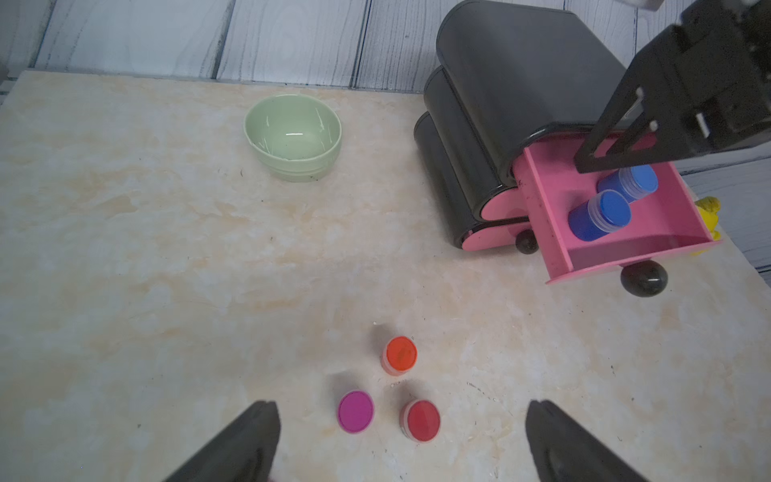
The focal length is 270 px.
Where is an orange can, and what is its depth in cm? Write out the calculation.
Pixel: (400, 352)
Endpoints: (384, 370), (413, 342)
Size in pixels = sqrt((413 - 384)^2 + (370 - 342)^2) = 40 px
Physical size: about 3.7 cm
Distance = focal length * physical size / size in pixels = 270 * 3.7 / 40 = 25.0 cm
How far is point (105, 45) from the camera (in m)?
0.37
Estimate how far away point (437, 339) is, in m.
0.30
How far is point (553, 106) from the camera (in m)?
0.23
